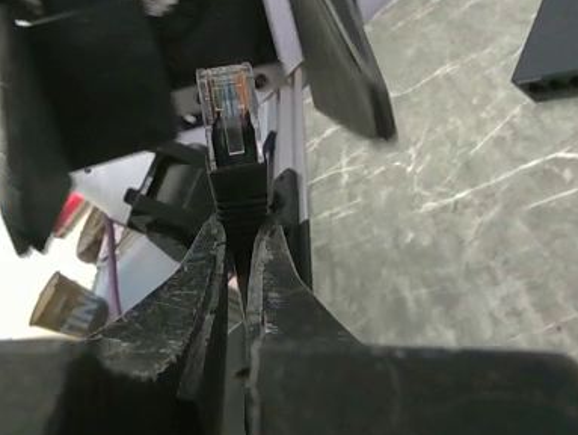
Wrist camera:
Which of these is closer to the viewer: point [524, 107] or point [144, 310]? point [144, 310]
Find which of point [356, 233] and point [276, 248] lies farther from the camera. point [356, 233]
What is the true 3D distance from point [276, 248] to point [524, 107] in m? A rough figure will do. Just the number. 0.32
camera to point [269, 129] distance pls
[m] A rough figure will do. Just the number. 0.72
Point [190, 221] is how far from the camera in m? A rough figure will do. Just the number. 0.47
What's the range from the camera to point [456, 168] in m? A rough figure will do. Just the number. 0.42
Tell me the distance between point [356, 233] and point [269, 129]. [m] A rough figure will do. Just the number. 0.28
